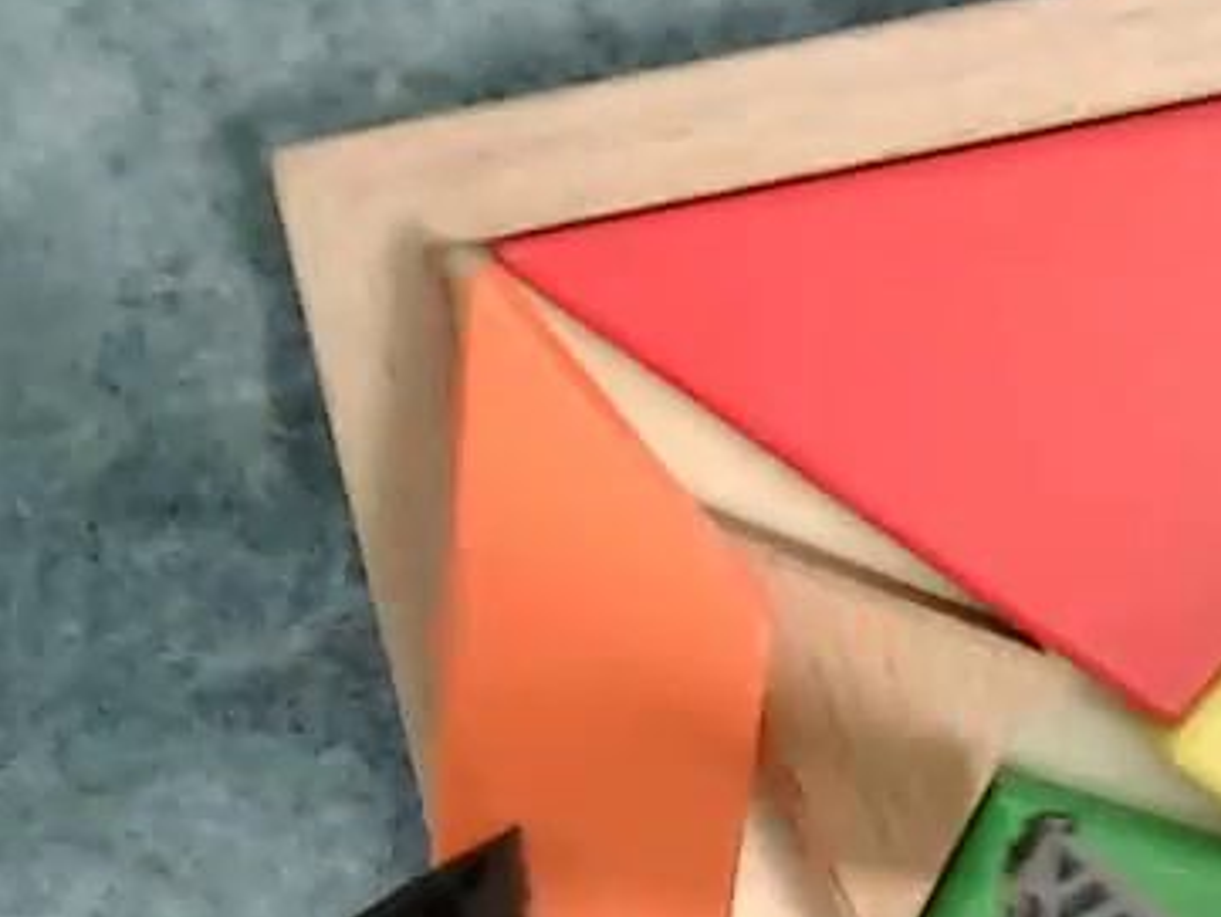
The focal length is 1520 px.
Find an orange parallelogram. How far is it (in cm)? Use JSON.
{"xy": [603, 620], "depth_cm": 12.0}
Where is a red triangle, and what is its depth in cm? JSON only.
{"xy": [1114, 367], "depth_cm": 12.1}
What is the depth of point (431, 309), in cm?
12.2
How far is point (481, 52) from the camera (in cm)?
12.4
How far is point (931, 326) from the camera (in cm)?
12.1
